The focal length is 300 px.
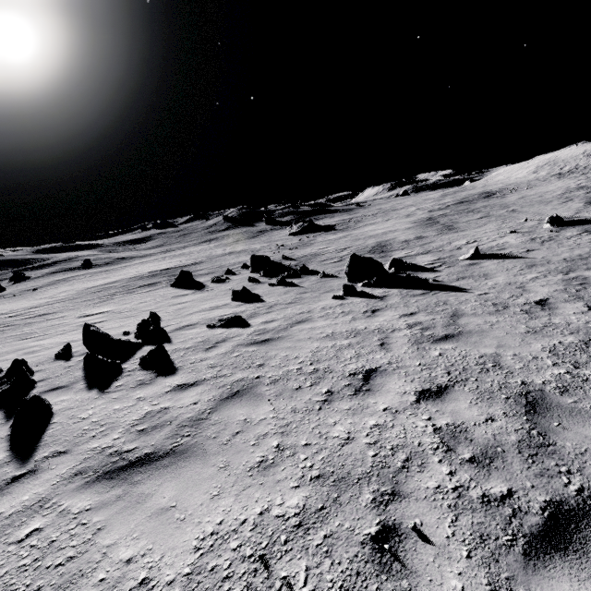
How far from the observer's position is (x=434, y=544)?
7.29 ft

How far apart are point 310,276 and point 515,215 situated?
2163 centimetres

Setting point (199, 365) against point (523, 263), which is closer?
point (199, 365)

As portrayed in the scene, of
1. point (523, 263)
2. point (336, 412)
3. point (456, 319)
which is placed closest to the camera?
point (336, 412)

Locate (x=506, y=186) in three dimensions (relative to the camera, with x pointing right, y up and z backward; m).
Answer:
(42.04, 21.62, -58.88)

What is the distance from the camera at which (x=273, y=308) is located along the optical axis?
35.9ft

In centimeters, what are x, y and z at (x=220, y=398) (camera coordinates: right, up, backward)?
(-122, -167, -478)

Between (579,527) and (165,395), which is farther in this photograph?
(165,395)

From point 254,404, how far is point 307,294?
8634 mm

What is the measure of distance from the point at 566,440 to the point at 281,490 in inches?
118

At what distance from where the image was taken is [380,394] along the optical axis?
4316 mm

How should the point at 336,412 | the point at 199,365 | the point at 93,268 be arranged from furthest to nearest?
the point at 93,268, the point at 199,365, the point at 336,412

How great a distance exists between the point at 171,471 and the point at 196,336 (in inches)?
219

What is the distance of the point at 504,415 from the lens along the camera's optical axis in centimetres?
358

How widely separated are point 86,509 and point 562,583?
3922 mm

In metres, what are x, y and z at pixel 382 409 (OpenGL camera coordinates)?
(1.17, -1.53, -3.96)

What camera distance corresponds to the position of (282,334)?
770 cm

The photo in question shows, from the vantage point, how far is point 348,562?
2150 mm

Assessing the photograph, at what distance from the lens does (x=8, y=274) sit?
56.9 metres

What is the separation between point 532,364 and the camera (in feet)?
15.4

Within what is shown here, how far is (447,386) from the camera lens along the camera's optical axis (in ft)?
14.2

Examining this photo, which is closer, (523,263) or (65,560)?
(65,560)

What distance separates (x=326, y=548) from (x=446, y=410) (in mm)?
2320
